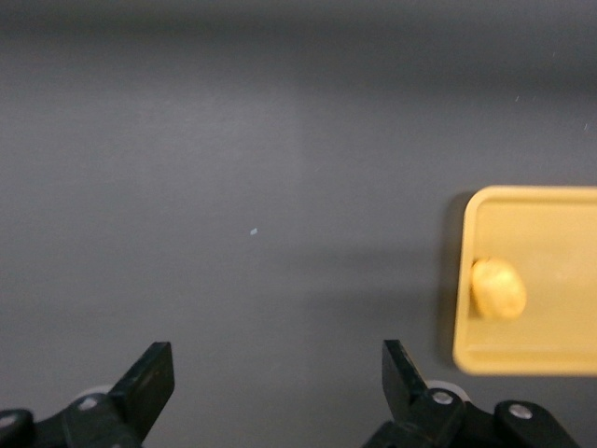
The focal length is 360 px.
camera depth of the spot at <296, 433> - 54.9 centimetres.
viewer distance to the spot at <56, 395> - 53.5 centimetres.
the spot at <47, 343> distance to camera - 52.4 centimetres.
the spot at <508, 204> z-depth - 50.3 centimetres.
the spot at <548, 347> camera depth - 53.2 centimetres.
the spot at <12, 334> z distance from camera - 52.2 centimetres.
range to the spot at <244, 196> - 50.0 centimetres.
